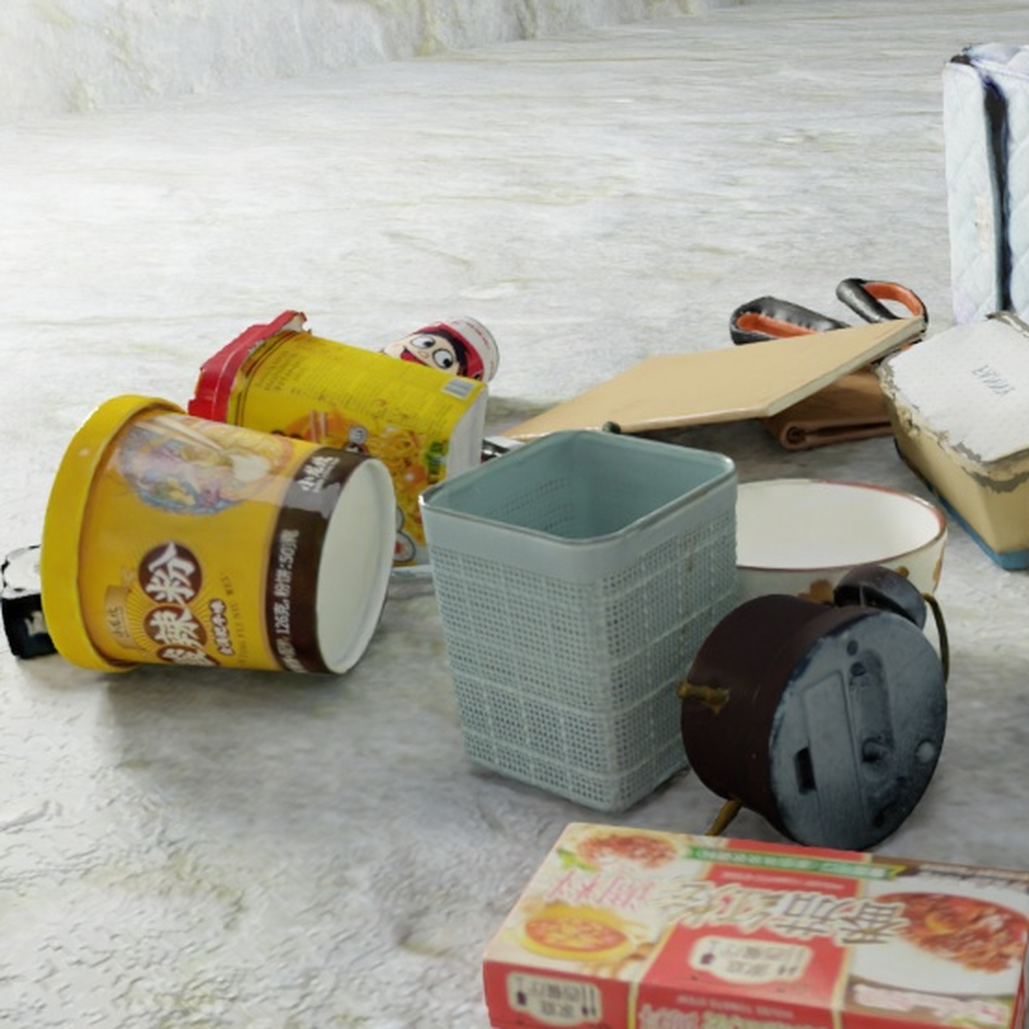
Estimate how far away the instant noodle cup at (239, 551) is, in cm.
72.3
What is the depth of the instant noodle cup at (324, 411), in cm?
83.7
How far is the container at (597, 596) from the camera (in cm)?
62.7
